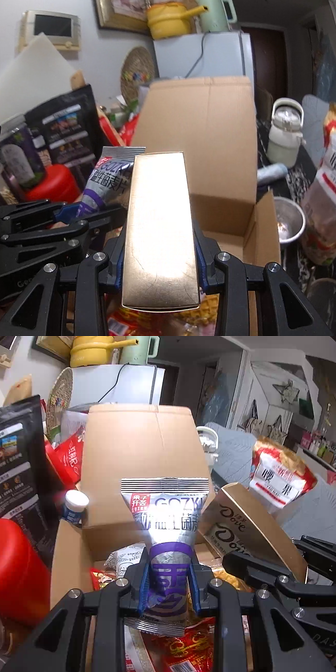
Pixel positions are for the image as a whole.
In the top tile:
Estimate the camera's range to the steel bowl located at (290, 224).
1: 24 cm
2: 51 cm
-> 1
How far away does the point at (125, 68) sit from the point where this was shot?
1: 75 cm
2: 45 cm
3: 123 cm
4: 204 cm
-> 2
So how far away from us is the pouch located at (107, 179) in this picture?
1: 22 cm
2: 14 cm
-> 2
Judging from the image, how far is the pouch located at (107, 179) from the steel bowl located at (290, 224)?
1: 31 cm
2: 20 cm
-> 1
